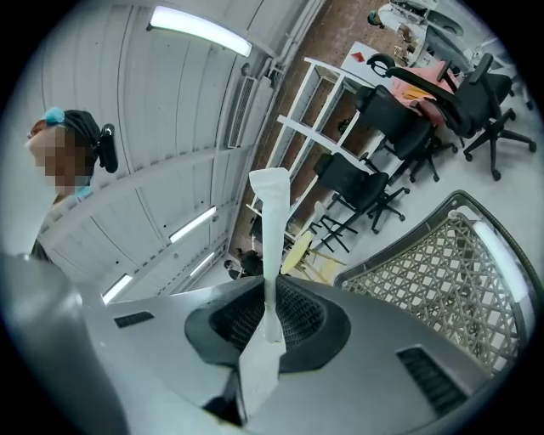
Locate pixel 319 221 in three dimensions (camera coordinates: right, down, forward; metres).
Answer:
(0.778, 0.116, 2.037)

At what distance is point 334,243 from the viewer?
2.194 meters

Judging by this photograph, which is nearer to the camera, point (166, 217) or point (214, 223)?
point (166, 217)

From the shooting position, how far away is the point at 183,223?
256.9 cm

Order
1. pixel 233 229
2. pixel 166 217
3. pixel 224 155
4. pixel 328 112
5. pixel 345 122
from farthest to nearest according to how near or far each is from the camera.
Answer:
1. pixel 233 229
2. pixel 224 155
3. pixel 166 217
4. pixel 328 112
5. pixel 345 122

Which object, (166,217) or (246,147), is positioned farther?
(246,147)

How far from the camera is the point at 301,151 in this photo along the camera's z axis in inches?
71.36

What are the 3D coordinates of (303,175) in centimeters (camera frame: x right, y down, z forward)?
(65.2, -81.2, 258.5)

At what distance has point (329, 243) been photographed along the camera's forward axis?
239.7 centimetres

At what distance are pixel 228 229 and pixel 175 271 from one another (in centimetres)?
253.9

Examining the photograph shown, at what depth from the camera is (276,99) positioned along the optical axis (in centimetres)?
199.8

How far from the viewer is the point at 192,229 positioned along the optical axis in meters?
2.878

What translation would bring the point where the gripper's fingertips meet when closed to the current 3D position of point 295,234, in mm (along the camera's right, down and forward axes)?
(544, 418, 2771)

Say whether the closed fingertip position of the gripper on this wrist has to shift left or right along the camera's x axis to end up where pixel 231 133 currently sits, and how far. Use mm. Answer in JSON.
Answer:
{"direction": "left", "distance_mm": 689}

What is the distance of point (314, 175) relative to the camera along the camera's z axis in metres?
2.465

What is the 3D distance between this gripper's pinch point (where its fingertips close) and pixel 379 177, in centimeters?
155.9

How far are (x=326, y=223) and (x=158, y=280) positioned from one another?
176.35 inches

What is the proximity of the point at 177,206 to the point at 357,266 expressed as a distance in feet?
9.067

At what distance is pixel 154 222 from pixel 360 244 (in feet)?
10.717

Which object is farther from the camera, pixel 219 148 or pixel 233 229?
pixel 233 229

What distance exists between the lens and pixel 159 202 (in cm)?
172.0

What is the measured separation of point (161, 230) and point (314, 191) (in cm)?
323.6

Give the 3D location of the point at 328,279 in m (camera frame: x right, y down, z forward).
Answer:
(0.629, 0.720, 1.273)

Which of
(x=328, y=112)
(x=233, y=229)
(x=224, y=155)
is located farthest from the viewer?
(x=233, y=229)

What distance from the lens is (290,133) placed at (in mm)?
2089

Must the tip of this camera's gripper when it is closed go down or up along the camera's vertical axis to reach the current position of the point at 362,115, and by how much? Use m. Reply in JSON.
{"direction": "up", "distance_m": 1.227}

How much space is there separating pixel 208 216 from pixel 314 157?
8.347 feet
